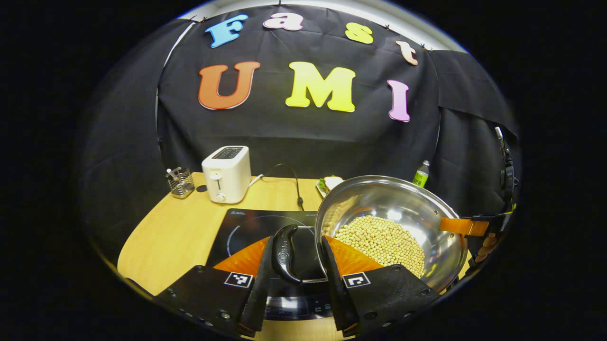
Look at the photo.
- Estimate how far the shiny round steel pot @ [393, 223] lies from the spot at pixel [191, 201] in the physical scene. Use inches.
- Approximately 23 in.
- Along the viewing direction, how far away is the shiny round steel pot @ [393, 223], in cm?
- It's roughly 24 cm from the lens.
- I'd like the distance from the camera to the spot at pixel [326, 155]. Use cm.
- Maybe 73 cm.
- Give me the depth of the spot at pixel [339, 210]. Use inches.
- The spot at pixel [339, 210] sits about 9 in away.
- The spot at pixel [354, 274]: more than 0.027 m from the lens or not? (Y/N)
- Y
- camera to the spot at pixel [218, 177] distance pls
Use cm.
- 38 cm or so.
